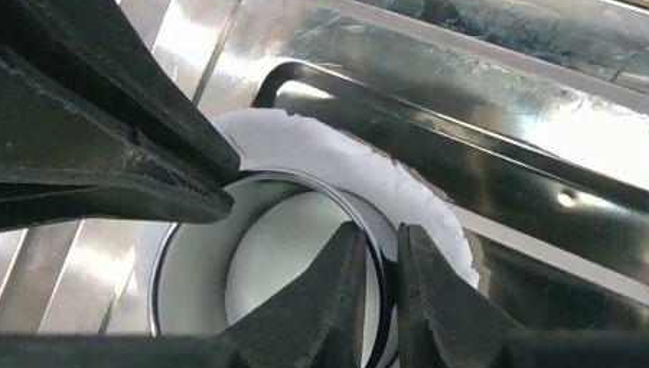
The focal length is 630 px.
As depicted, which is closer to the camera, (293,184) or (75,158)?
(75,158)

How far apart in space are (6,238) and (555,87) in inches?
7.32

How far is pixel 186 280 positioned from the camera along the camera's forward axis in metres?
0.17

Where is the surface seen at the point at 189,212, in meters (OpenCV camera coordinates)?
(-0.029, 0.006, 0.140)

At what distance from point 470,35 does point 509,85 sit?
0.02m

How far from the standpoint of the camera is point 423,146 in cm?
17.0

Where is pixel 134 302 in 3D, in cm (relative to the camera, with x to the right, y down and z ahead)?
(-5.8, 3.6, 20.4)

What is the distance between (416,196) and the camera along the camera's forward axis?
0.15m

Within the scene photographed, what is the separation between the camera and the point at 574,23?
0.510 feet

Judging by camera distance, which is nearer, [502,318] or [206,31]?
[502,318]

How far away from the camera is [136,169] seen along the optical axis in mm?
113

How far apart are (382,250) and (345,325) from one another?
0.05 m

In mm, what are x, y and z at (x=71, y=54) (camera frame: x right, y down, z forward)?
(-37, -19, 96)

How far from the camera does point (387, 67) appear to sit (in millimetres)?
175

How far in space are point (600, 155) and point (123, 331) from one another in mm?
152

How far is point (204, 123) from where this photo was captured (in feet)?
0.44

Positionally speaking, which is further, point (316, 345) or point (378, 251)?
point (378, 251)

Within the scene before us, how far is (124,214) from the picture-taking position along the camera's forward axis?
0.14 metres

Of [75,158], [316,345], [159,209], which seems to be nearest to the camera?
[316,345]

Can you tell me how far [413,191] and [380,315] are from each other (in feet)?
0.10

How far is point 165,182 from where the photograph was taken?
122mm

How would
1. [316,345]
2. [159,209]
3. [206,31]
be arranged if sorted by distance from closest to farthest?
[316,345], [159,209], [206,31]

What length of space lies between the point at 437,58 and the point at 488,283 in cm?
6.2
